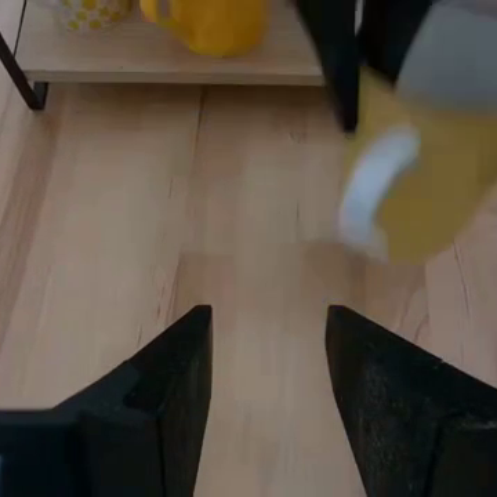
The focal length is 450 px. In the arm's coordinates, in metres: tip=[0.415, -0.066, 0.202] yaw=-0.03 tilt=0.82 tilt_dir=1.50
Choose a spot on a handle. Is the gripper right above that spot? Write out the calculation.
Handle: at (385, 160)
Where the gripper would land: (238, 423)
Offset right in the picture ≈ 0.055 m
Offset up in the picture ≈ 0.089 m
Picture right, in the arm's axes = (cos(yaw), sin(yaw)) = (cos(-0.03), sin(-0.03)) = (1.000, -0.030)
Picture up, in the arm's axes = (-sin(yaw), cos(yaw)) = (0.030, 1.000)
Move = offset right × picture right + offset up × picture up = 0.055 × (1.000, -0.030) + 0.089 × (0.030, 1.000) = (0.058, 0.087) m
Target = tip + move = (0.415, -0.066) + (0.058, 0.087) = (0.473, 0.021) m
Length of the move = √(0.058² + 0.087²) = 0.105 m
Lined up (within 0.02 m)? 0.105 ≥ 0.02, so no
